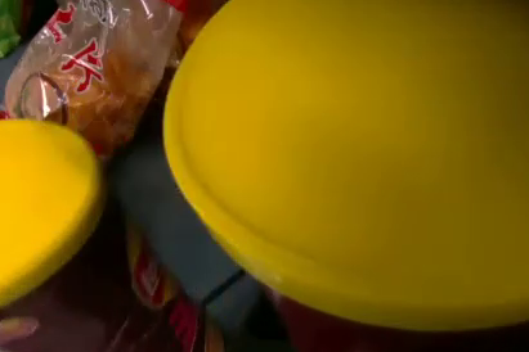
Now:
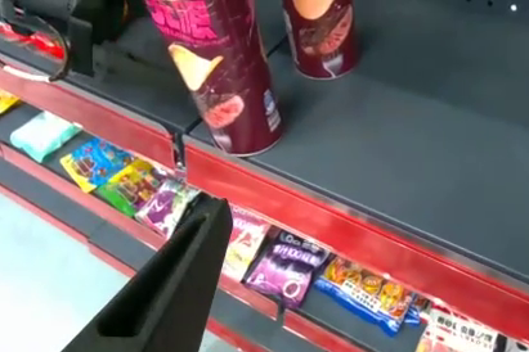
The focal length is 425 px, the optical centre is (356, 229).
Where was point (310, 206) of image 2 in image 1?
out of view
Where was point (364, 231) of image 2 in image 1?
out of view
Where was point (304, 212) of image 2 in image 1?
out of view
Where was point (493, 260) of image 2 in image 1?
out of view
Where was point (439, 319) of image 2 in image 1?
out of view
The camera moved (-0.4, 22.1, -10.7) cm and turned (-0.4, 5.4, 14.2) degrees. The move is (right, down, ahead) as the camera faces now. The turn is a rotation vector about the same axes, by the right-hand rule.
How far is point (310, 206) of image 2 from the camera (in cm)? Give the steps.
Same point in image 1: out of view, so can't triangulate
Depth by eye ≈ 34.5 cm
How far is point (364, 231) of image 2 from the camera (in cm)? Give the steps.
Same point in image 1: out of view, so can't triangulate
Depth by eye ≈ 32.9 cm
